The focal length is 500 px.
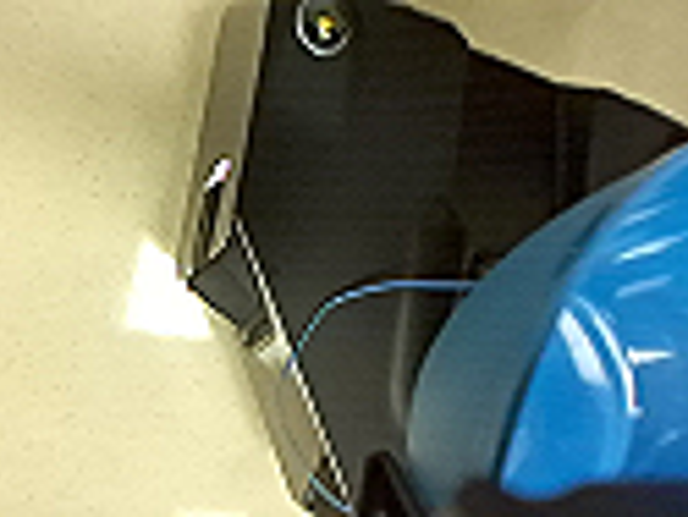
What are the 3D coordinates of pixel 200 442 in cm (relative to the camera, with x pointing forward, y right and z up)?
(78.3, -22.8, -29.4)

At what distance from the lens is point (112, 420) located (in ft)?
2.41

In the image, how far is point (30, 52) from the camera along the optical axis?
649 mm

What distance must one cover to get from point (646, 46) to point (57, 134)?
1.13 meters

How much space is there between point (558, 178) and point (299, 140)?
0.36 metres

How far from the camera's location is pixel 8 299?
674 mm

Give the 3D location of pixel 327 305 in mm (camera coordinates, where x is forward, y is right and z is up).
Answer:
(470, -16, -44)

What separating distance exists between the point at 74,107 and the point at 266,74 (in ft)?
1.22

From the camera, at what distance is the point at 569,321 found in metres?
0.17

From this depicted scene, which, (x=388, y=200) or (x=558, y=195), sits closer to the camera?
(x=388, y=200)

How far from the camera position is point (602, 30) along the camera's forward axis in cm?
102.1

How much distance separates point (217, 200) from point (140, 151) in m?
0.30

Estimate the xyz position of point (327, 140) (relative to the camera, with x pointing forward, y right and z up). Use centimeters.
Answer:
(48.4, -1.7, 11.5)

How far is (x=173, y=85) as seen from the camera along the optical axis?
2.341ft

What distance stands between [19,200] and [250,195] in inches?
16.52

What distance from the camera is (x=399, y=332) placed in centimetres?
49.9

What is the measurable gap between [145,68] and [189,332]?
1.298 feet

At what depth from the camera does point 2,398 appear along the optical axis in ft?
2.25

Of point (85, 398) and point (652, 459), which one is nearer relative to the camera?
point (652, 459)

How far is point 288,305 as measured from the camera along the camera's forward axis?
459mm

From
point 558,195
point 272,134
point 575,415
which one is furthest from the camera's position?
point 558,195

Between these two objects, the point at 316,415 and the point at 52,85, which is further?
the point at 52,85

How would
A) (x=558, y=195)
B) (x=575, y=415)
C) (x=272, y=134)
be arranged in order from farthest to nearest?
(x=558, y=195) > (x=272, y=134) > (x=575, y=415)
